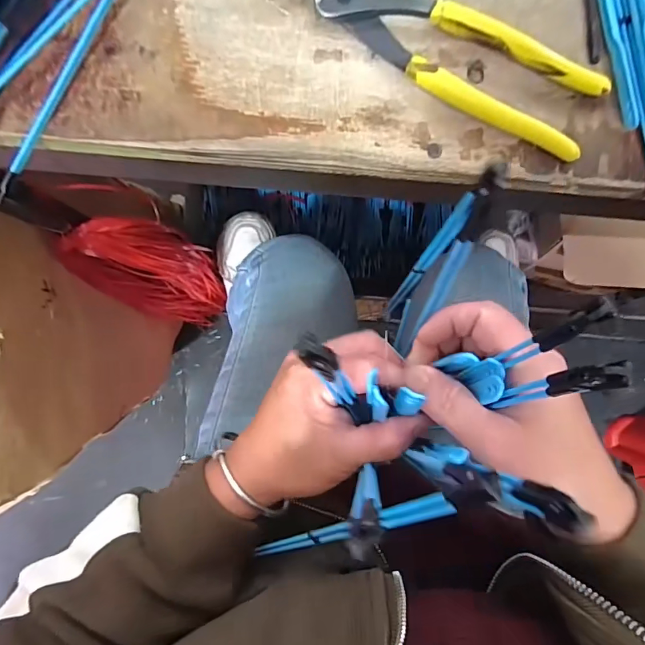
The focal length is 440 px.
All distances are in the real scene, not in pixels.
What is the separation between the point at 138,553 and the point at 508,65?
339 millimetres

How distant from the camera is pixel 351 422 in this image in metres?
0.233

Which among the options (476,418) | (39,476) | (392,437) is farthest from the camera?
(39,476)

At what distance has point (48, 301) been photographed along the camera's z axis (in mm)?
472

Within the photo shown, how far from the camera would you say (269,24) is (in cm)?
26.8

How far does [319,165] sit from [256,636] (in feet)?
0.772

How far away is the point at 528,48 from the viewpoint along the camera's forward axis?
0.246m

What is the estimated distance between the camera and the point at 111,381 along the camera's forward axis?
583 millimetres

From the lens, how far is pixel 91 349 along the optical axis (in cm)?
54.3

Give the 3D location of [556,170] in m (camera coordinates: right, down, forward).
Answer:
(0.135, -0.086, 0.252)

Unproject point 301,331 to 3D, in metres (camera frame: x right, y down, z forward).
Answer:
(-0.017, 0.011, 0.411)

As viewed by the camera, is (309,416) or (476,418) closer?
(476,418)

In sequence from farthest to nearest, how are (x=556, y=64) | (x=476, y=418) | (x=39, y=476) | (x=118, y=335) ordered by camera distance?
1. (x=118, y=335)
2. (x=39, y=476)
3. (x=556, y=64)
4. (x=476, y=418)

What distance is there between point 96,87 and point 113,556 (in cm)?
25.1

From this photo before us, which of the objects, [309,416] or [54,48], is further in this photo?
[54,48]

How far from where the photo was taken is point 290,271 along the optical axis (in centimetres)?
42.0

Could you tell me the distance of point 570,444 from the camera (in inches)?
7.30

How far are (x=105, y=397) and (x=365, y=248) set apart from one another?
1.958ft

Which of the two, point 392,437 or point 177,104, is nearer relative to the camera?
point 392,437

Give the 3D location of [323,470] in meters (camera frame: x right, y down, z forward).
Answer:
(0.001, 0.077, 0.225)

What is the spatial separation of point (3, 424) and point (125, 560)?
0.761 feet

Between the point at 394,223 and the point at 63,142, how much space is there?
74.8 centimetres

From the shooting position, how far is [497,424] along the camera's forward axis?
19.1cm
